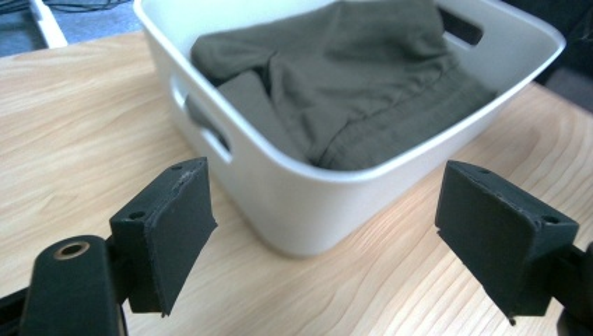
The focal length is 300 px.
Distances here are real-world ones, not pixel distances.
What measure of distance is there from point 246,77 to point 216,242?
113 mm

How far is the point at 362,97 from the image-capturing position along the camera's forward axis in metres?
0.259

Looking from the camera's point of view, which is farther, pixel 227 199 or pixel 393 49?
pixel 393 49

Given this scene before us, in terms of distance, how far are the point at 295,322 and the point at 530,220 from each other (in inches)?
5.48

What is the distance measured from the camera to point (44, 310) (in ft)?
0.161

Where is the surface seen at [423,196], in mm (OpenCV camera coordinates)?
(100, 22, 239)

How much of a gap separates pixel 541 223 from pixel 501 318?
0.164 m

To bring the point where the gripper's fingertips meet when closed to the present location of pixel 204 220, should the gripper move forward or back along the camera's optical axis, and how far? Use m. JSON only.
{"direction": "back", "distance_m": 0.018}

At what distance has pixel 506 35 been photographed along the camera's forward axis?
268mm

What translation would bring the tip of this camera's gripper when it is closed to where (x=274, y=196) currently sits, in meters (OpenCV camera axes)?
(-0.020, 0.006, 0.032)

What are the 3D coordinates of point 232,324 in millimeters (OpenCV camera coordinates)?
(-35, 86, 166)

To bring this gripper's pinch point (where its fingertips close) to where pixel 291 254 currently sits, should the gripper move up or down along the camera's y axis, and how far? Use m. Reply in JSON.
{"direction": "down", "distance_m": 0.046}

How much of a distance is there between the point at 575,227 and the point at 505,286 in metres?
0.020

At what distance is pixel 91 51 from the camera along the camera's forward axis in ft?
1.005

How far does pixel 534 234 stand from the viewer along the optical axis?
0.212ft

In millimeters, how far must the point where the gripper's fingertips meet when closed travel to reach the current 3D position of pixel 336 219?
43

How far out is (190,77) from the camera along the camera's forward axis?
0.152 m

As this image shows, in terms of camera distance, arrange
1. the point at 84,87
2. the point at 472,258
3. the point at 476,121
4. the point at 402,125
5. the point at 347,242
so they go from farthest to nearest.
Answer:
the point at 84,87
the point at 402,125
the point at 347,242
the point at 476,121
the point at 472,258

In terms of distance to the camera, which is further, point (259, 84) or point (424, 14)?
point (424, 14)

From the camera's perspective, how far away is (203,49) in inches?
8.81

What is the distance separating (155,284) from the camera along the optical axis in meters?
0.069

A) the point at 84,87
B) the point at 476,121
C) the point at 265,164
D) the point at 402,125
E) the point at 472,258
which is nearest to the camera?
the point at 472,258

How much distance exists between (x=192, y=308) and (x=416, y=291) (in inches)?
5.32

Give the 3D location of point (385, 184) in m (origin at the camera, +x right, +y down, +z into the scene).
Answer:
(0.043, 0.008, 0.147)

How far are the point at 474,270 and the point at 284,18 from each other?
266 mm

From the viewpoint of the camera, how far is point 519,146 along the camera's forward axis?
294 millimetres

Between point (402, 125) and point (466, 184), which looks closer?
point (466, 184)
